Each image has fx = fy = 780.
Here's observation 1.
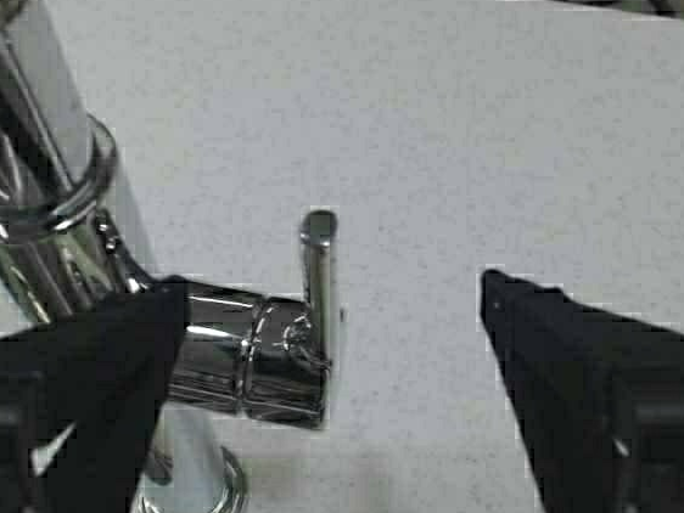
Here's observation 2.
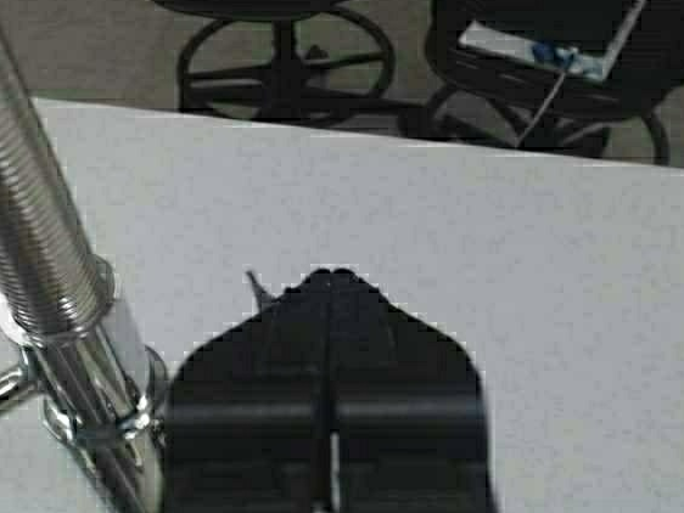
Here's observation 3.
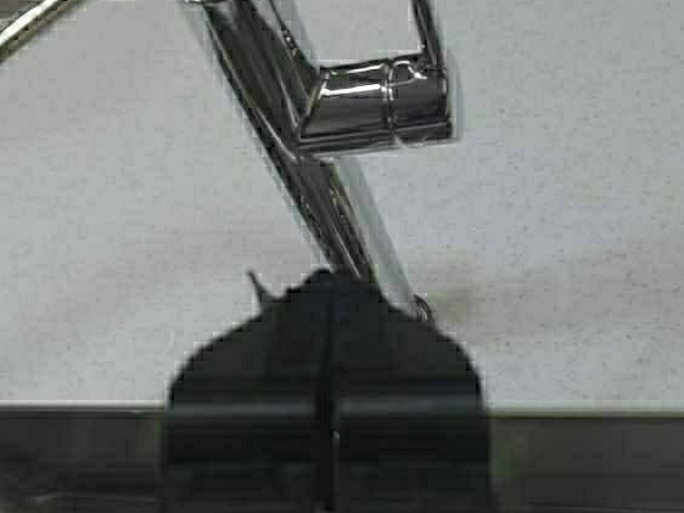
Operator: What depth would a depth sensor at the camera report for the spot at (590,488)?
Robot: The camera is 46.5 centimetres from the spot at (590,488).
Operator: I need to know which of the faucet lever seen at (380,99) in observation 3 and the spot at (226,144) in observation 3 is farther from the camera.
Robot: The spot at (226,144) in observation 3 is the more distant one.
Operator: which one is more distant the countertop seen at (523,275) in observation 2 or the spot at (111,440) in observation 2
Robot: That's the countertop seen at (523,275) in observation 2.
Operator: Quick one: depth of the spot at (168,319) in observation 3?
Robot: The camera is 52.8 centimetres from the spot at (168,319) in observation 3.
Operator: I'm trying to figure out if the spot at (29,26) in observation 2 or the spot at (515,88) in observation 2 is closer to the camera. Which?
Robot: The spot at (515,88) in observation 2.
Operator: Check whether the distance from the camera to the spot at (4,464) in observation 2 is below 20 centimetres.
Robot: no
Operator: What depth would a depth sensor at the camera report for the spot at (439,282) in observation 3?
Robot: Close to 48.3 centimetres.
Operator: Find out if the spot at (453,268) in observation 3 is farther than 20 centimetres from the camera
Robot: yes
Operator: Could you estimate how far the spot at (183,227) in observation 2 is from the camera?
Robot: 61.4 centimetres or so.
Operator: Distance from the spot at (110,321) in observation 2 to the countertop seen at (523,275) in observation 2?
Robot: Roughly 41.9 centimetres in a straight line.
